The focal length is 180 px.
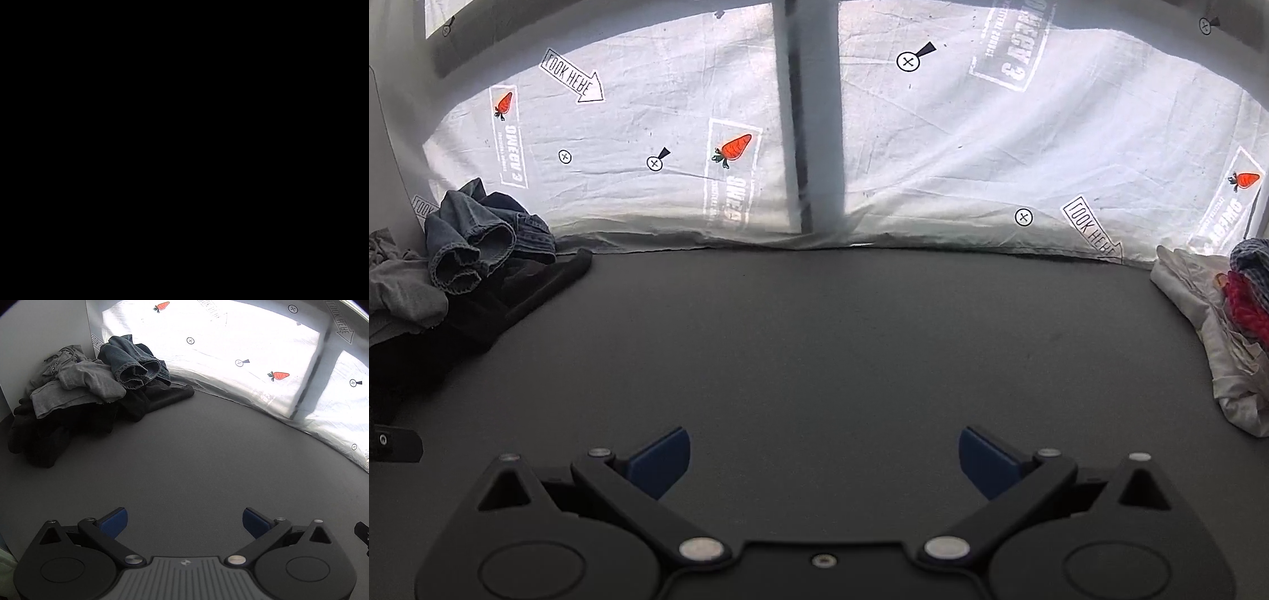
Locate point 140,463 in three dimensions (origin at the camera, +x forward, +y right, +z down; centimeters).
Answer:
(38.0, -9.7, 3.0)

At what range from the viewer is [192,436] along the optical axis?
0.454 m

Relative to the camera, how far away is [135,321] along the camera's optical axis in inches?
21.51

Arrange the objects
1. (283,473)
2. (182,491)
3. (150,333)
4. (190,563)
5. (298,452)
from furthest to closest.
(150,333)
(298,452)
(283,473)
(182,491)
(190,563)

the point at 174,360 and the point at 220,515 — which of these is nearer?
the point at 220,515

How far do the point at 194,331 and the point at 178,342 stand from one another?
8.1 centimetres

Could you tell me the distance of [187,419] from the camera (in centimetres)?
50.3

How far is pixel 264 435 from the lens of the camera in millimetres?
490

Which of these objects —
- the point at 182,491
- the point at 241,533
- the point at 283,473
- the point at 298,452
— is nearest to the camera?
the point at 241,533

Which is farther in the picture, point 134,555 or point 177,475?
point 177,475

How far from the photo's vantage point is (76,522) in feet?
0.892

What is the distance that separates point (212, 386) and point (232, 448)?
0.977 ft

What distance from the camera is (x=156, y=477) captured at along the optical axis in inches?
14.12

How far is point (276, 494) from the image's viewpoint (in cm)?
35.0

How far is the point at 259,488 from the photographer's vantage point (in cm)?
35.8

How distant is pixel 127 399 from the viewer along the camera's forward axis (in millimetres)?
444

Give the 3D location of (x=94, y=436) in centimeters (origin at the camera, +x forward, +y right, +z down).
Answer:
(43.1, -24.3, -4.2)

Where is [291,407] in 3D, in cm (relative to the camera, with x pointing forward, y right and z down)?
(52.3, 37.5, -15.9)

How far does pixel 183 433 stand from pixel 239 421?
0.189 meters

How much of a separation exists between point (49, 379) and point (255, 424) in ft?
2.033

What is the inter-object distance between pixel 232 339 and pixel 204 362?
142mm

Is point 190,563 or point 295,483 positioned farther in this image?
point 295,483

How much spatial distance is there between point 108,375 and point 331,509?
0.683 metres
